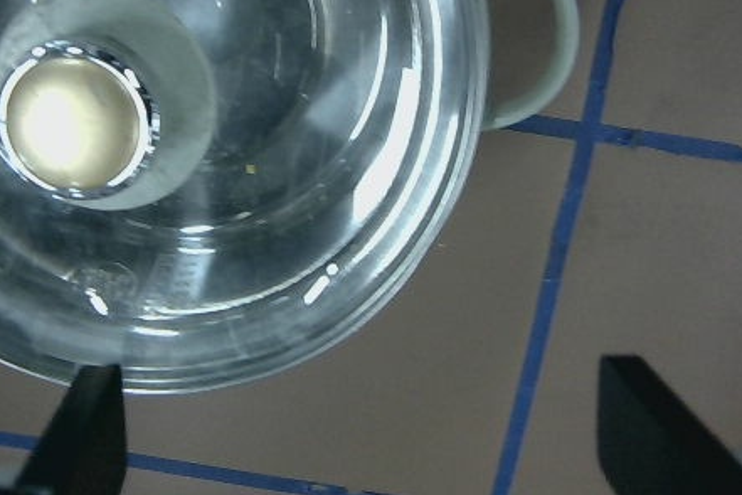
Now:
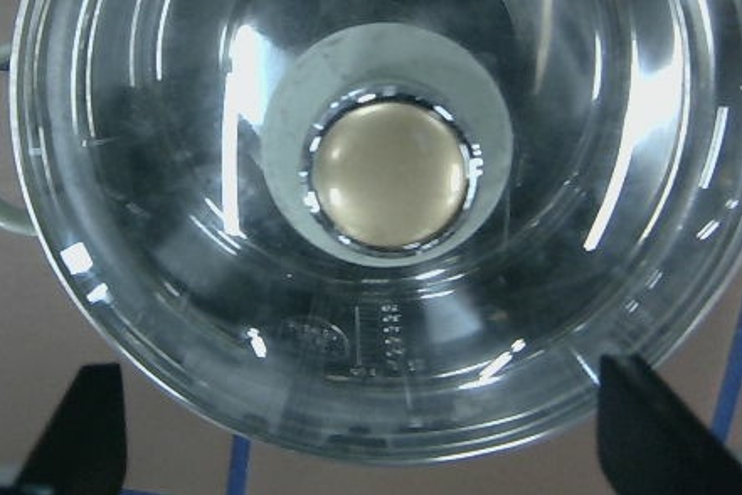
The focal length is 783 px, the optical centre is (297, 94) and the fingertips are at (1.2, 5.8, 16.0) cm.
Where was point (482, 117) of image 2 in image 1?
[184, 74]
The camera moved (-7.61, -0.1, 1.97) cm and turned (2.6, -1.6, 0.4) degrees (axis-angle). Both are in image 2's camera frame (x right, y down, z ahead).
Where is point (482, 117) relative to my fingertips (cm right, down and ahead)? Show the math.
In image 1: (184, 74)
Lens distortion: small
Corrected for the turn = (184, 74) rotated by (-2.6, 1.6, -0.4) degrees = (206, 110)
Parallax in x = 206 - 482 = -276 px
Pixels from centre = 206 - 297 = -91 px
Depth = (focal length × move right - pixels from centre × move ahead) / parallax = (783 × (-7.61) - (-91) × 1.97) / (-276) = (-5958.63 - (-179.27)) / (-276) = -5779.36 / (-276) = 20.9 cm
Right of the camera = (x - centre x) × depth / focal length = (482 - 297) × 20.9 / 783 = 4.9 cm
Down from the camera = (y - centre y) × depth / focal length = (117 - 94) × 20.9 / 783 = 0.6 cm
From the fingertips = (right, down, depth) - fingertips = (4.9, 0.6, 20.9) - (1.2, 5.8, 16.0) = (3.7, -5.2, 4.9) cm
Between the fingers? no
